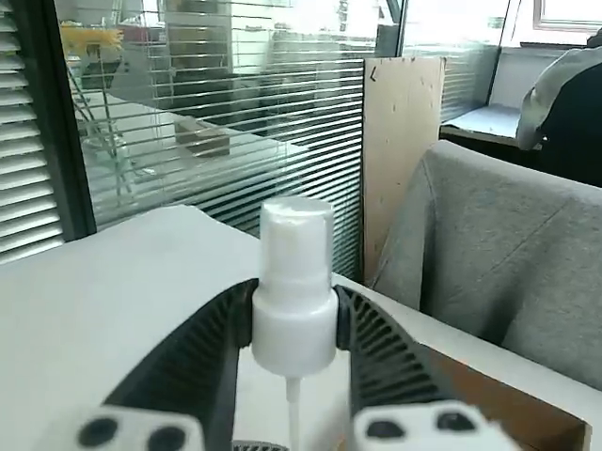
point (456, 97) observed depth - 1590 mm
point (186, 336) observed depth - 102 mm
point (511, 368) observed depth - 459 mm
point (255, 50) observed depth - 876 mm
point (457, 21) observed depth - 1426 mm
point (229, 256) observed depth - 660 mm
